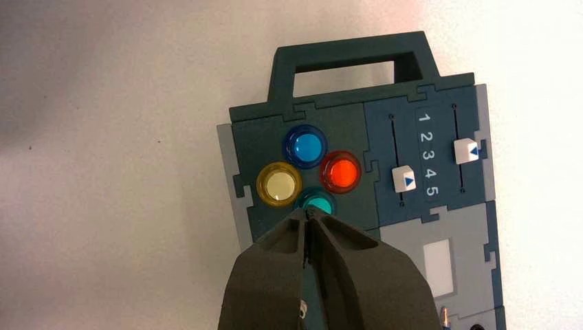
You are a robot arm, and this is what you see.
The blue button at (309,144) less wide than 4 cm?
Yes
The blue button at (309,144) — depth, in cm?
20.7
